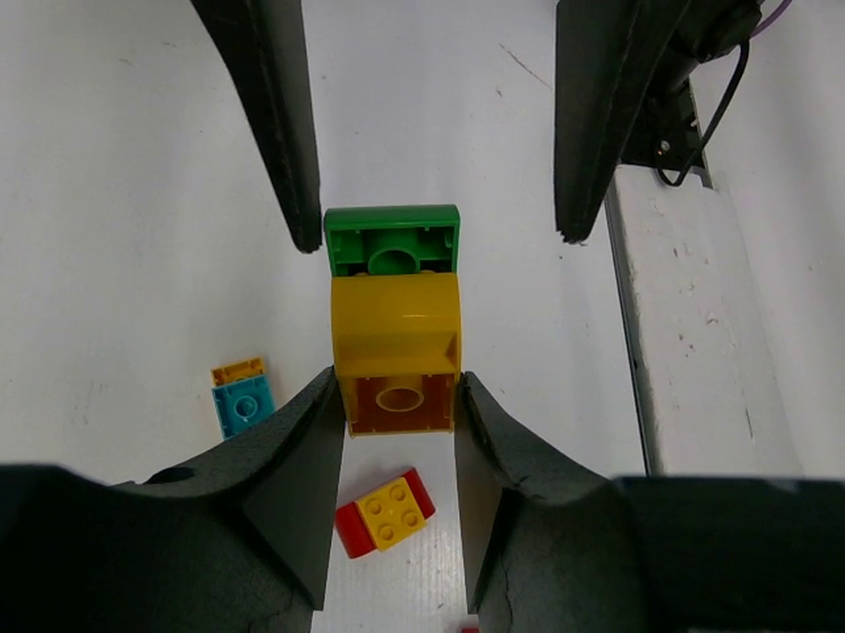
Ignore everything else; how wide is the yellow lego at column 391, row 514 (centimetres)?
around 3.3 centimetres
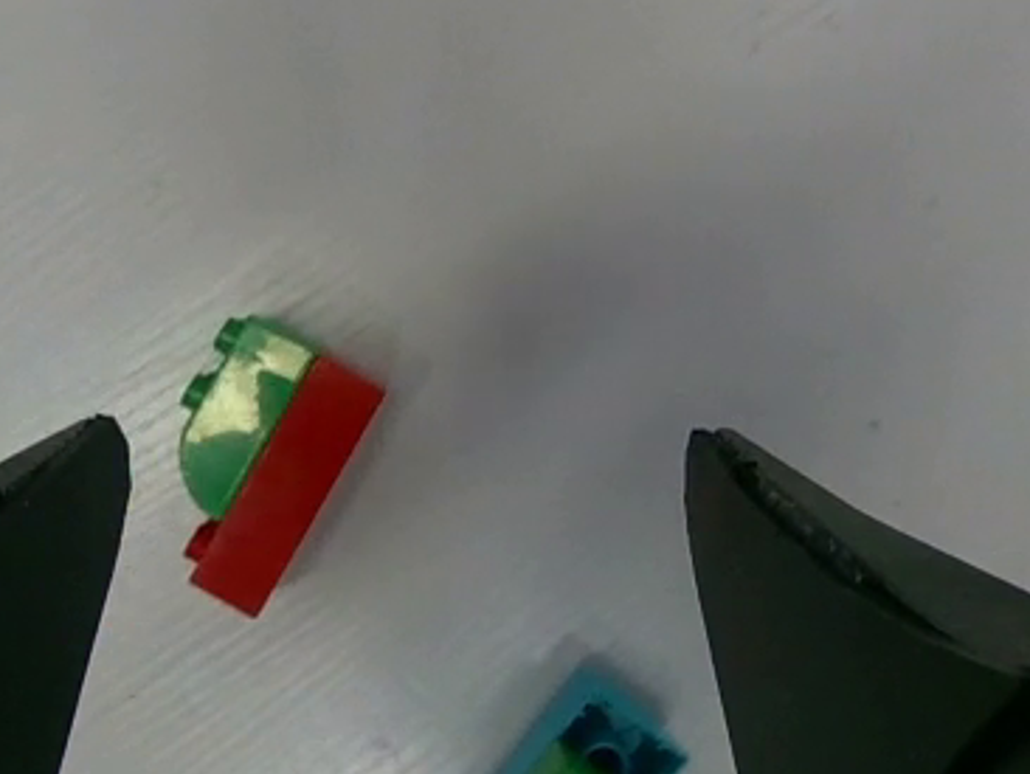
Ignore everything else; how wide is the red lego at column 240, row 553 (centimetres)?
around 1.9 centimetres
